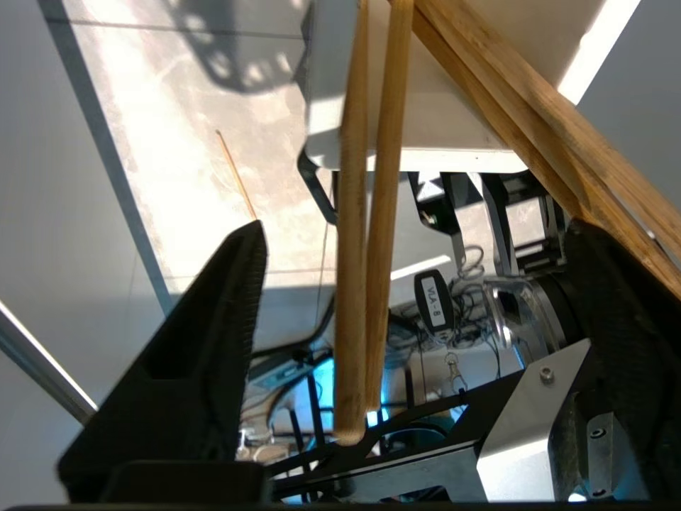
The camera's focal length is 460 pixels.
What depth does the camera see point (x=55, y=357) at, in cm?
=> around 52.8 cm
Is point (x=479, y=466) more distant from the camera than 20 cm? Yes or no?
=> yes
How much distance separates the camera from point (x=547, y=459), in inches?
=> around 11.9 in
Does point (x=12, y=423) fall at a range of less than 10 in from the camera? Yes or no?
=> no
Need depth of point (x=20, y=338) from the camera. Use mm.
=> around 463 mm
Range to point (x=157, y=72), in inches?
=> around 28.5 in
